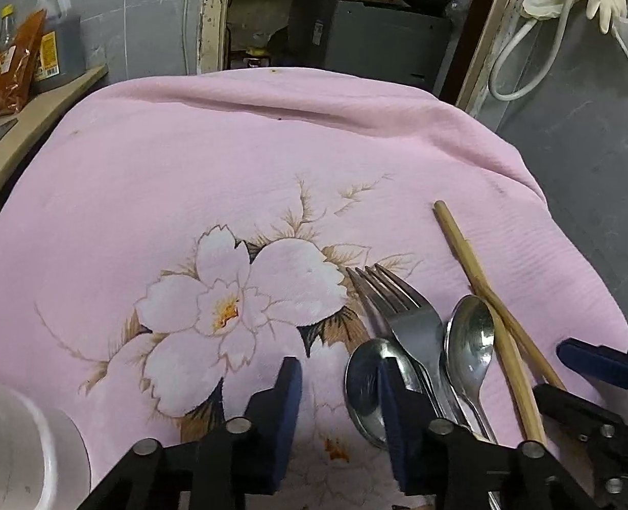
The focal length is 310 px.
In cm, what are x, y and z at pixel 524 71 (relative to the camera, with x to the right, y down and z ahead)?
(59.0, -56.2, 64.5)

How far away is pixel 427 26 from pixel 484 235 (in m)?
1.127

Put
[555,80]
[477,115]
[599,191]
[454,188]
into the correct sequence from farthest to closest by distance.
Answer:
[477,115]
[555,80]
[599,191]
[454,188]

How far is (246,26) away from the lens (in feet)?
4.688

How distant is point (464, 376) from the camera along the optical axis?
0.116 meters

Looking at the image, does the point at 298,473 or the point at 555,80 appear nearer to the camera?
the point at 298,473

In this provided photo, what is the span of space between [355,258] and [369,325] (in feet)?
0.131

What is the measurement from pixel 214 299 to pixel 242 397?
4.7 cm

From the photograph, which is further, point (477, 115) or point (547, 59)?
point (477, 115)

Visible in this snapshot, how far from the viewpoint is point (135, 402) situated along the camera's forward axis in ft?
0.327

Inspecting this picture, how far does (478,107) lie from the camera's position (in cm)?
76.1

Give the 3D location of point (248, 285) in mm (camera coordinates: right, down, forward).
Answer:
(-30, 14, 142)

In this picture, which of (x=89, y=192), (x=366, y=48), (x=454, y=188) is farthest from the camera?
(x=366, y=48)

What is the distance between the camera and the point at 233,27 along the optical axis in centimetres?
140.9

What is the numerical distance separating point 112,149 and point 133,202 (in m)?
0.080

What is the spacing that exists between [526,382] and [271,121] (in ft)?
0.845

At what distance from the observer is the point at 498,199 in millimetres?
223

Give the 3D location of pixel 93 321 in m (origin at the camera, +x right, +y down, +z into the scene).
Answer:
(-0.105, 0.028, 0.119)

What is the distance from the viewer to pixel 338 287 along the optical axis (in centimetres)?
15.0

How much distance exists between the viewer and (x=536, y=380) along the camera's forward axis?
0.403 ft

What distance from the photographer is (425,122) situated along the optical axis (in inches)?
10.15

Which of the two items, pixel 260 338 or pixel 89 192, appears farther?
pixel 89 192

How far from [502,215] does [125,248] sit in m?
0.256
